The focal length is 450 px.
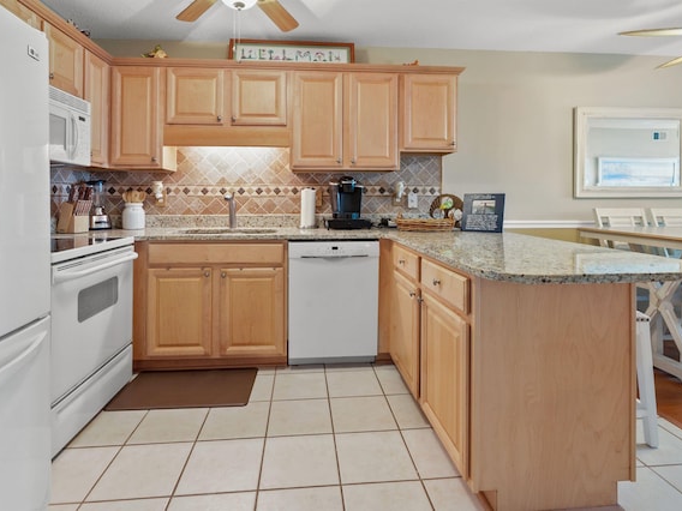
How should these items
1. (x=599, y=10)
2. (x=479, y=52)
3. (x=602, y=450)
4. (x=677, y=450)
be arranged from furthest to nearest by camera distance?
(x=479, y=52), (x=599, y=10), (x=677, y=450), (x=602, y=450)

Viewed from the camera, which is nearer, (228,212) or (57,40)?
(57,40)

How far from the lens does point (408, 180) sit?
366 cm

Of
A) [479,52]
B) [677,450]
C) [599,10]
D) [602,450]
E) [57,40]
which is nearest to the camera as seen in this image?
[602,450]

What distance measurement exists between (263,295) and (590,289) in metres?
1.92

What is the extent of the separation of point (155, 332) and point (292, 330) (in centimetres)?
86

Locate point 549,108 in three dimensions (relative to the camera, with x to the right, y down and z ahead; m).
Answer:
(1.75, -1.24, 3.82)

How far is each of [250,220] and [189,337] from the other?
1.08 m

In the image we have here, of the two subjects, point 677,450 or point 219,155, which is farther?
point 219,155

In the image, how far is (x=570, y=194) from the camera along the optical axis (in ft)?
12.8

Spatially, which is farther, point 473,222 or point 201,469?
point 473,222

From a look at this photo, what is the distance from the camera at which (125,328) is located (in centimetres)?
262

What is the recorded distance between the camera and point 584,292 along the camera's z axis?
4.91 feet

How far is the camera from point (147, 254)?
9.15 feet

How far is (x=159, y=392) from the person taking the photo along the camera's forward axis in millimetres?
2530

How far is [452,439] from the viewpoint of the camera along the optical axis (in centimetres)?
170

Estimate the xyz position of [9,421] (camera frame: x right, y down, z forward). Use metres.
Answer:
(-0.90, 0.45, 1.20)

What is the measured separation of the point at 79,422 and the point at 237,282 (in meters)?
1.14

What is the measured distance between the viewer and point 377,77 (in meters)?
3.24

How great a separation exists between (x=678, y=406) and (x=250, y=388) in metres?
2.34

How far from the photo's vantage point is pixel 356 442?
6.59 feet

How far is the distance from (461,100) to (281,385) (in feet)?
8.79

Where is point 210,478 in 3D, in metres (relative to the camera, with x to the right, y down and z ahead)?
(-0.50, 0.86, 1.73)
